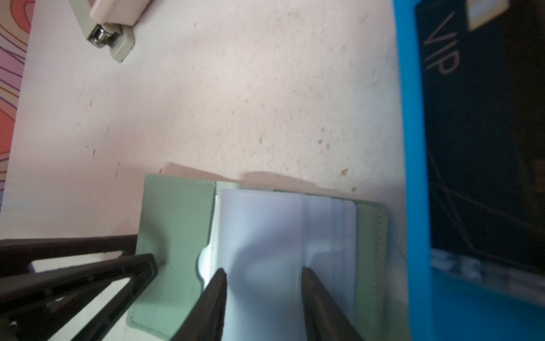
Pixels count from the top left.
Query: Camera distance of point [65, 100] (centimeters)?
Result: Close to 27.2 centimeters.
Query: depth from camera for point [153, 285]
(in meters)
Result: Somewhere near 0.138 meters.
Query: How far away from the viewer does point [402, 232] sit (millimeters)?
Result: 87 millimeters, roughly.
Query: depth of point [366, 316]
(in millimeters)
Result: About 87 millimeters.
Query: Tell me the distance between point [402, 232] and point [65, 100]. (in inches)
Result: Straight line: 16.1 inches.
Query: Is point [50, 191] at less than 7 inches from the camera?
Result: no
